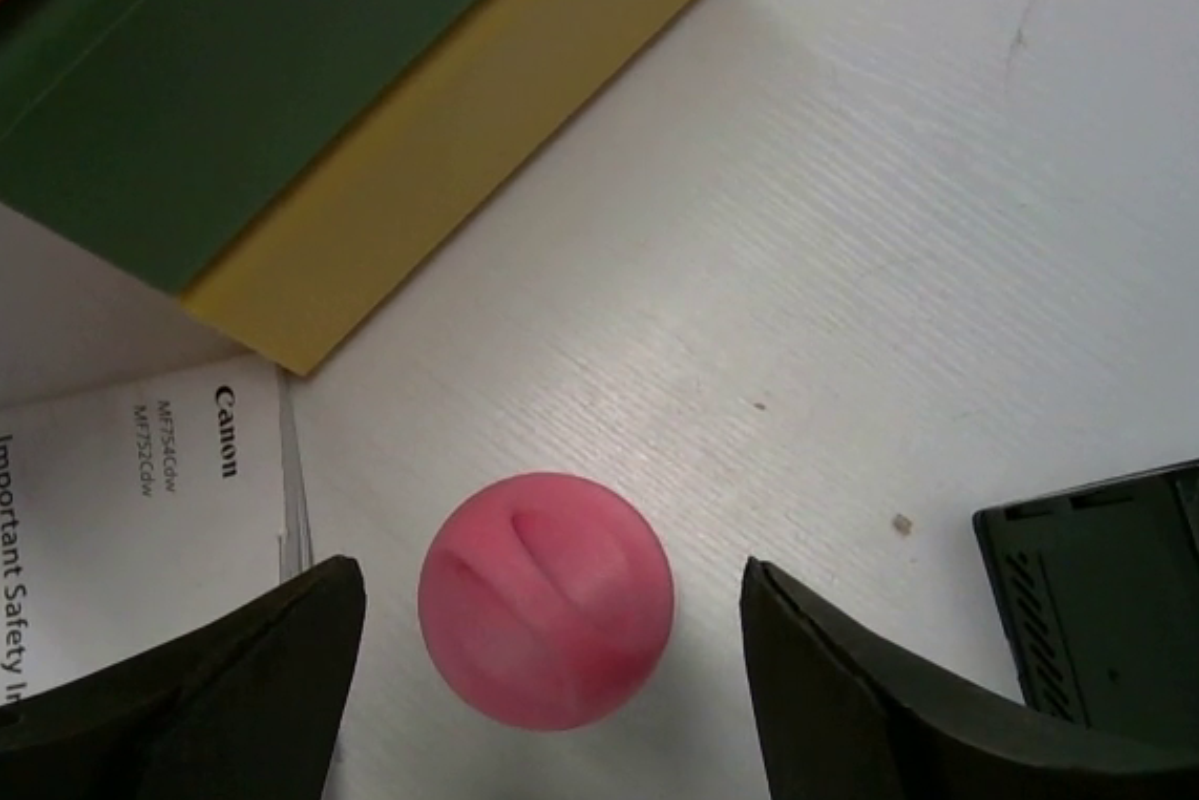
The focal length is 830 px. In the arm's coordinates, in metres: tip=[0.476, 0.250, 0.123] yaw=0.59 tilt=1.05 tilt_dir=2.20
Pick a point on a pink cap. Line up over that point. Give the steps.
Pink cap: pixel (544, 576)
Spot straight below the gripper: (549, 580)
Gap right in the picture ~ 0.003 m
Gap up in the picture ~ -0.001 m
Picture right, in the arm's axes = (cos(yaw), sin(yaw)) = (cos(0.59), sin(0.59)) = (0.831, 0.556)
Picture up, in the arm's axes = (-sin(yaw), cos(yaw)) = (-0.556, 0.831)
Move = gap right * picture right + gap up * picture up = 0.003 * (0.831, 0.556) + (-0.001) * (-0.556, 0.831) = (0.003, 0.001) m
Target = tip + move = (0.476, 0.250) + (0.003, 0.001) = (0.479, 0.251) m
Length of the move = sqrt(0.003**2 + 0.001**2) = 0.003 m
Lined up before the move (within 0.02 m)? 0.003 < 0.02, so yes
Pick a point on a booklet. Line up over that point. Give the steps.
Booklet: pixel (95, 523)
Spot straight below the gripper: (549, 580)
Gap right in the picture ~ -0.156 m
Gap up in the picture ~ 0.021 m
Picture right, in the arm's axes = (cos(yaw), sin(yaw)) = (cos(0.59), sin(0.59)) = (0.831, 0.556)
Picture up, in the arm's axes = (-sin(yaw), cos(yaw)) = (-0.556, 0.831)
Move = gap right * picture right + gap up * picture up = -0.156 * (0.831, 0.556) + 0.021 * (-0.556, 0.831) = (-0.141, -0.069) m
Target = tip + move = (0.476, 0.250) + (-0.141, -0.069) = (0.335, 0.181) m
Length of the move = sqrt((-0.141)**2 + (-0.069)**2) = 0.157 m
Lined up before the move (within 0.02 m)? 0.157 >= 0.02, so no
